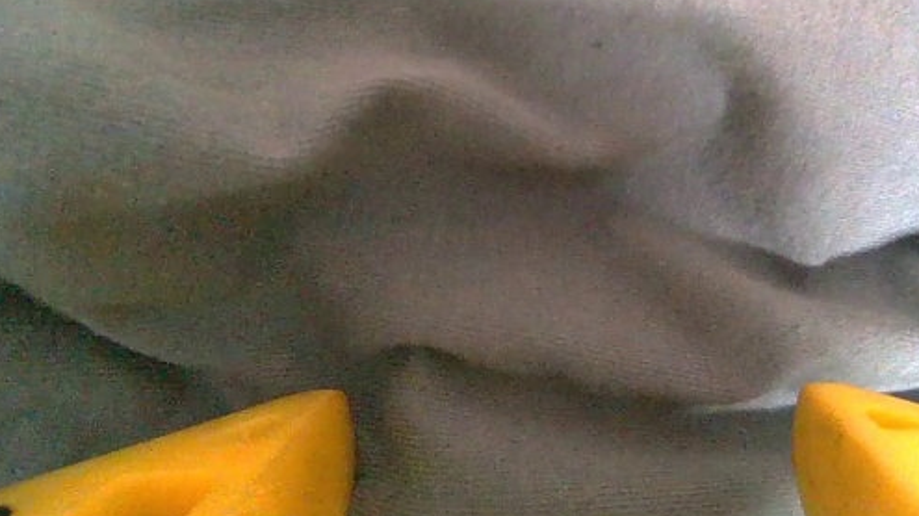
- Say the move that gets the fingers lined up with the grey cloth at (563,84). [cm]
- 0.1 centimeters to the left, 3.5 centimeters up.
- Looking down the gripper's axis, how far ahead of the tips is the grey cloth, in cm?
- 3.1 centimeters.
